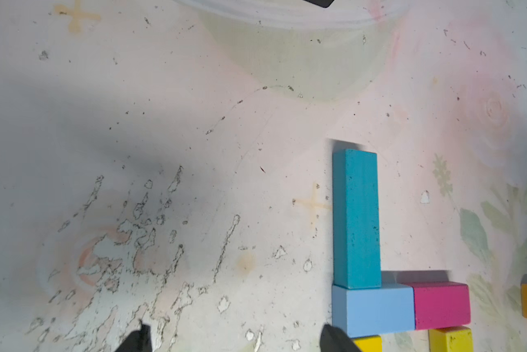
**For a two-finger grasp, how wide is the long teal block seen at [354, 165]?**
3.1 cm

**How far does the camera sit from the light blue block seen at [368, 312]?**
18.0 cm

